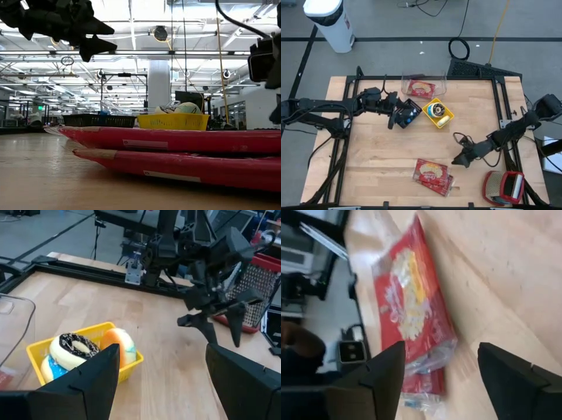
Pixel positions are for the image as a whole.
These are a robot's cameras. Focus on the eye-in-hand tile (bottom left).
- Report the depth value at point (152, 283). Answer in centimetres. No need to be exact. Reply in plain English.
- From the viewpoint of this photo, point (152, 283) is 62 cm away.
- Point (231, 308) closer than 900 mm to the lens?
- Yes
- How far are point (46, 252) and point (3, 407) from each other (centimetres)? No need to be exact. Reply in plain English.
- The distance from point (46, 252) to point (3, 407) is 298 cm.
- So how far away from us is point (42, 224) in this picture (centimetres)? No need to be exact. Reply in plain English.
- The z-distance from the camera to point (42, 224) is 361 cm.
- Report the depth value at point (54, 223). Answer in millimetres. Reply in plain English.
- In camera coordinates, point (54, 223) has a depth of 3795 mm.
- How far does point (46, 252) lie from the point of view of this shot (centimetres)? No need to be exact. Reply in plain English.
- Seen from the camera, point (46, 252) lies at a depth of 260 cm.
